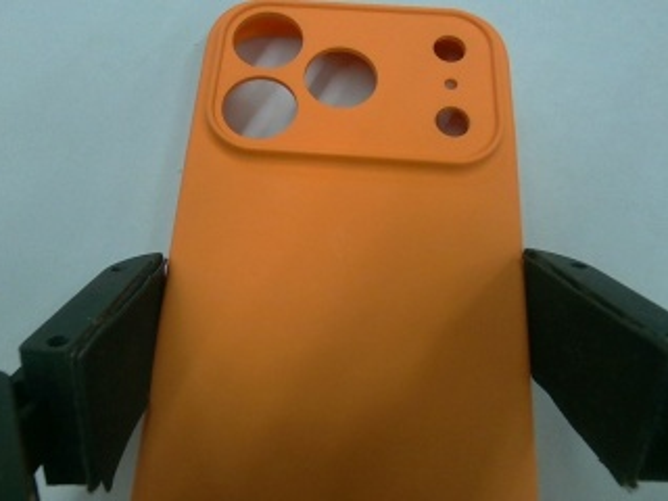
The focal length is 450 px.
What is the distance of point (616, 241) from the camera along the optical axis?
0.374ft

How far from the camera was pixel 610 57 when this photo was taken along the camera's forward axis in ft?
0.424

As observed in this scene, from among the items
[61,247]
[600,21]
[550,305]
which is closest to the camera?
[550,305]

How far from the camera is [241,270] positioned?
0.085 m

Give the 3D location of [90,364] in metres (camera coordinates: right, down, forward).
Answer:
(-0.033, 0.015, 0.058)

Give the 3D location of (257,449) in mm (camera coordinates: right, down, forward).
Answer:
(-13, 34, 77)

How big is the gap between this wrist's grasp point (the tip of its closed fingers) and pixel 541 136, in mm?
65

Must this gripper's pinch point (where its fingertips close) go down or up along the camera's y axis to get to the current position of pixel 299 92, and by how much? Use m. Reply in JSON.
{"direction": "up", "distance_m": 0.041}

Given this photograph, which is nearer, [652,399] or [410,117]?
[652,399]

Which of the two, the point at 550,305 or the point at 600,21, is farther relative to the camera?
the point at 600,21

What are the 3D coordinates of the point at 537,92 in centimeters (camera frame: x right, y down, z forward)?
(5.4, -4.2, 12.5)

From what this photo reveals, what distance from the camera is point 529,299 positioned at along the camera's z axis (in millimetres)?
88

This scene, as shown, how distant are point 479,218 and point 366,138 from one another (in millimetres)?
27

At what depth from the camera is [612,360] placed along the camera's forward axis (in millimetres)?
69

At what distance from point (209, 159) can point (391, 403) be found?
0.192ft

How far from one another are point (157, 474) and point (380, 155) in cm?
7.2

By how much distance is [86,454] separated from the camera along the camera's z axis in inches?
2.30

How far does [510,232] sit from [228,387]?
2.41 inches

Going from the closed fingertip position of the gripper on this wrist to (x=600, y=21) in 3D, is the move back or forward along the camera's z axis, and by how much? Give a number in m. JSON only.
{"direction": "forward", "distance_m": 0.019}

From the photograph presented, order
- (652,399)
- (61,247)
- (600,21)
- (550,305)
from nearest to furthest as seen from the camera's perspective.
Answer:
1. (652,399)
2. (550,305)
3. (61,247)
4. (600,21)

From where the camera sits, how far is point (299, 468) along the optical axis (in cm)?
7.7

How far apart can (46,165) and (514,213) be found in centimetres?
11.2

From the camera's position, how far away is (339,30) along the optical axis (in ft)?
0.333

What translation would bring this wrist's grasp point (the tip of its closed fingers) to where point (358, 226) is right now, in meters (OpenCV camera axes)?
(0.005, -0.012, -0.025)

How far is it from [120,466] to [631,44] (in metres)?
0.164

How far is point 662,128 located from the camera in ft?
0.406

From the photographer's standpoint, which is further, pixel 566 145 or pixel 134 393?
pixel 566 145
